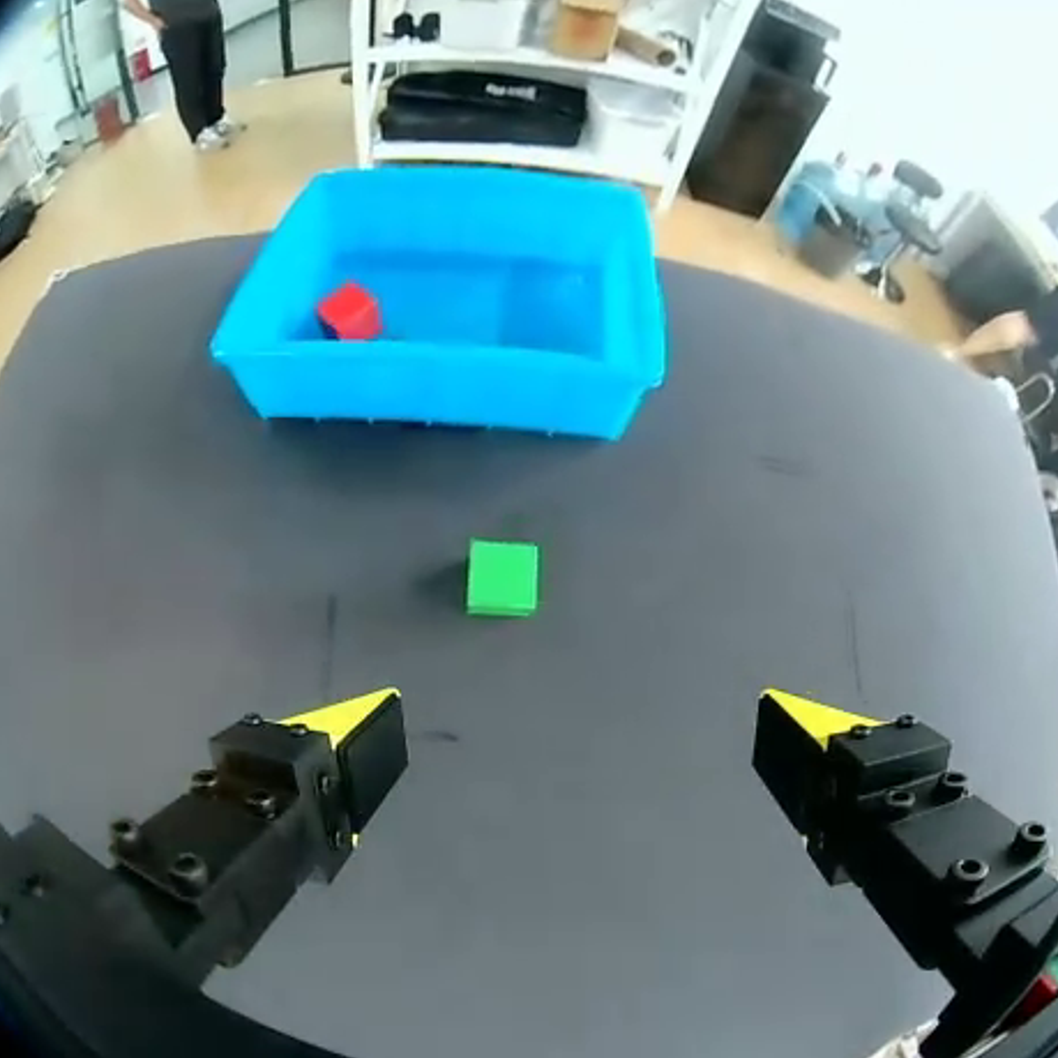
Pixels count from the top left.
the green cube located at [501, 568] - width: 31 mm
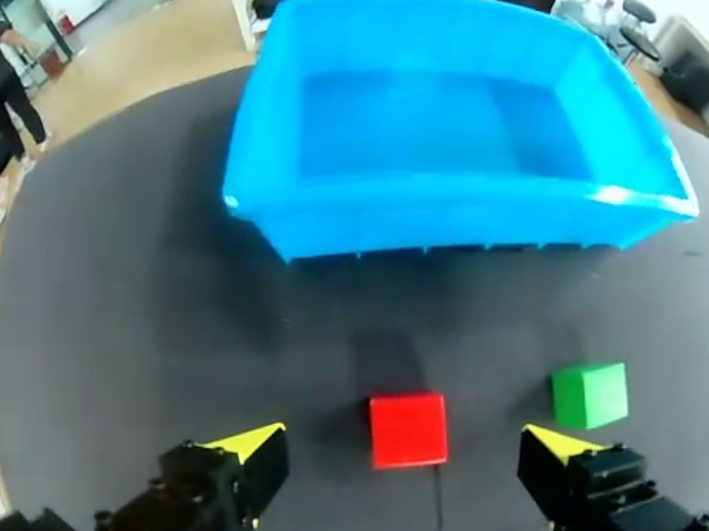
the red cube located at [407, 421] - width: 30 mm
